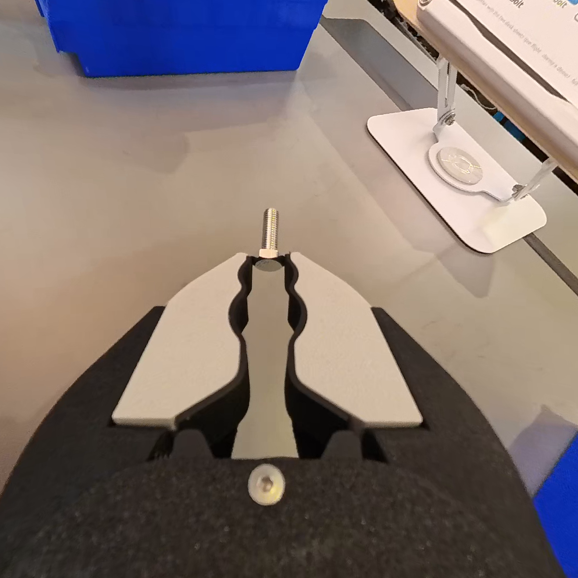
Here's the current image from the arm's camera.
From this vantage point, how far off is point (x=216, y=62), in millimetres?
335 millimetres.

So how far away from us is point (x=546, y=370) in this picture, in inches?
11.4 inches.

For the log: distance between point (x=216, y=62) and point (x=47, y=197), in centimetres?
25.1 centimetres.

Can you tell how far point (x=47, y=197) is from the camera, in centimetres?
21.8 centimetres.

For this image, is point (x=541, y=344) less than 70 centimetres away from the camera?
Yes.

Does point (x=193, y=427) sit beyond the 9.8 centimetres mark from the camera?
No.

